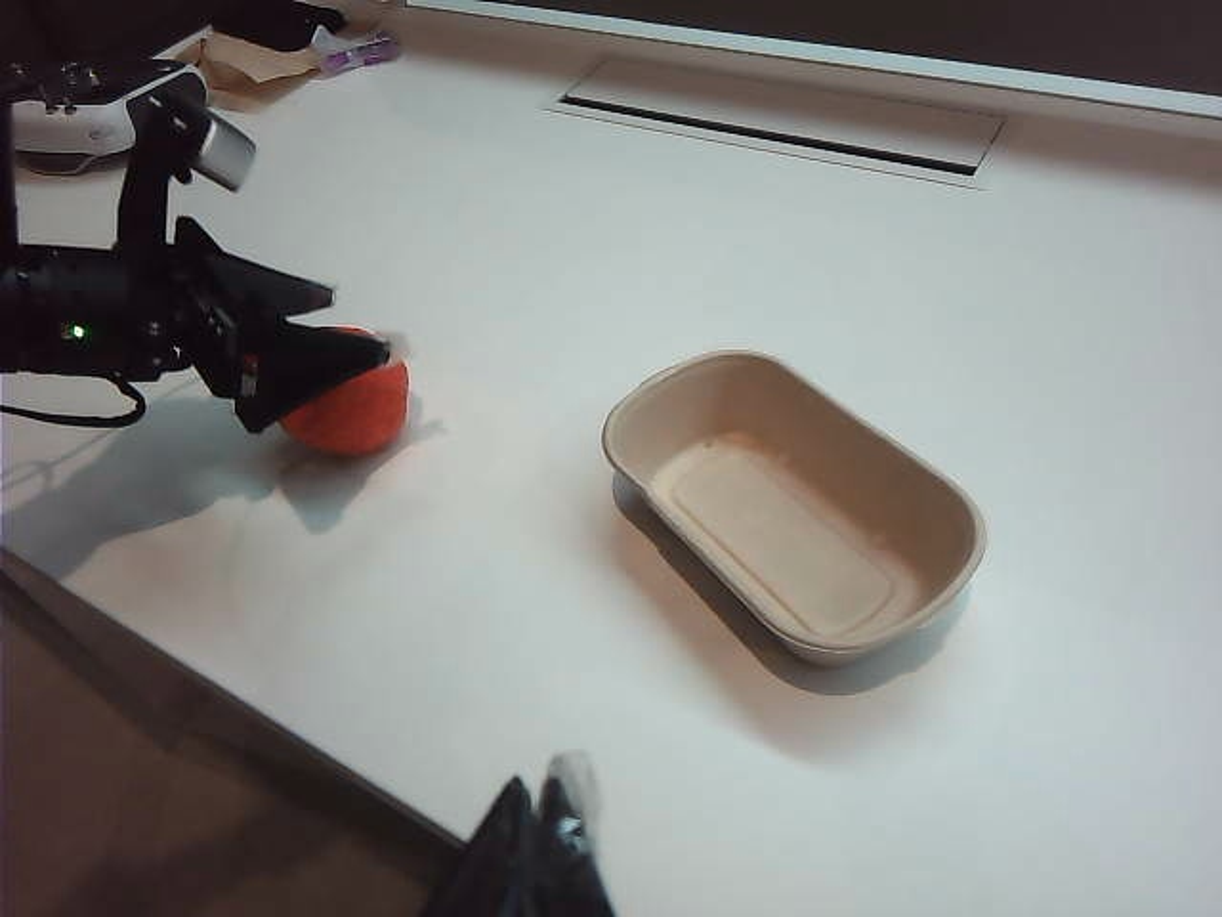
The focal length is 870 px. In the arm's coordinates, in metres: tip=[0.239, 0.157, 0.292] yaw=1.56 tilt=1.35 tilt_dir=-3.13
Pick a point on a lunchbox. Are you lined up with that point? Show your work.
Lunchbox: at (965, 522)
Going straight down, the gripper lands: below the image
Gap right in the image ≈ 0.132 m
Gap up in the image ≈ 0.215 m
Image right, in the arm's axes = (cos(yaw), sin(yaw)) = (cos(1.56), sin(1.56)) = (0.011, 1.000)
Image up, in the arm's axes = (-sin(yaw), cos(yaw)) = (-1.000, 0.011)
Move = gap right × image right + gap up × image up = 0.132 × (0.011, 1.000) + 0.215 × (-1.000, 0.011) = (-0.214, 0.134) m
Goal = tip + move = (0.239, 0.157) + (-0.214, 0.134) = (0.025, 0.291) m
Length of the move = √((-0.214)² + 0.134²) = 0.252 m
Lined up (within 0.02 m)? 0.252 ≥ 0.02, so no
